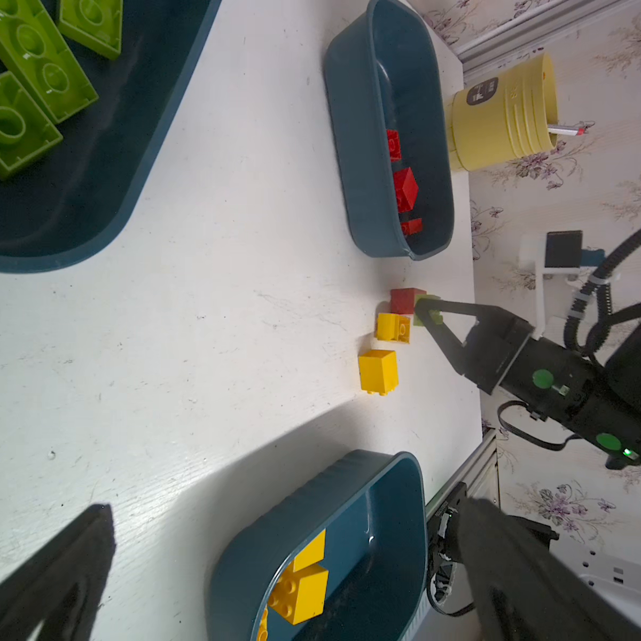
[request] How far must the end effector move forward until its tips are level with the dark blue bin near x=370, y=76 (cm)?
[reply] 32.2
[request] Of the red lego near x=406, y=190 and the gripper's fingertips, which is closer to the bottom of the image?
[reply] the gripper's fingertips
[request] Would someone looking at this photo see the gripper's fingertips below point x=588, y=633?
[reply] no
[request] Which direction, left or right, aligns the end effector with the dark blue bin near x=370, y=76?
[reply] right
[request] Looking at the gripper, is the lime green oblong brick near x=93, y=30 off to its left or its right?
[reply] left
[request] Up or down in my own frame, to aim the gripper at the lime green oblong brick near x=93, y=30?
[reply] up
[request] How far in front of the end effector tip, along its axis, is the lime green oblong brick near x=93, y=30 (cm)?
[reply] 19.4
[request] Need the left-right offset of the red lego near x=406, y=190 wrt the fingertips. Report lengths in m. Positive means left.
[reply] -0.146
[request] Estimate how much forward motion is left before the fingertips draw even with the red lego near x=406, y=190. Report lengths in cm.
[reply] 39.0
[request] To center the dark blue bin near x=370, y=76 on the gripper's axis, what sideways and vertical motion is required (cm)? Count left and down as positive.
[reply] (-7.8, -12.3)
